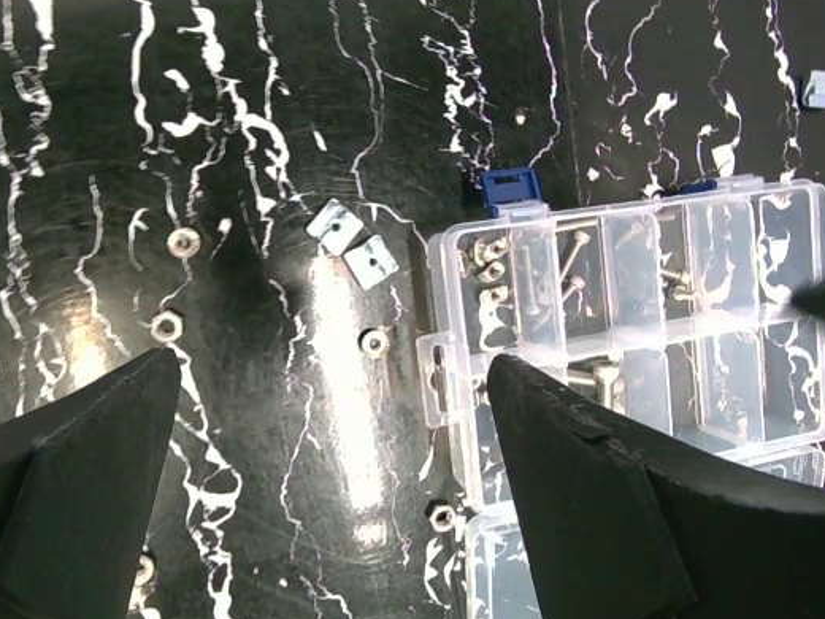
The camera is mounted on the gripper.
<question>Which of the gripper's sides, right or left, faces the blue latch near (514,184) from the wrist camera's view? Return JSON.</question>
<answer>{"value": "right"}</answer>
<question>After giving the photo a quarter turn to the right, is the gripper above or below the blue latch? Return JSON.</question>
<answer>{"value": "above"}</answer>
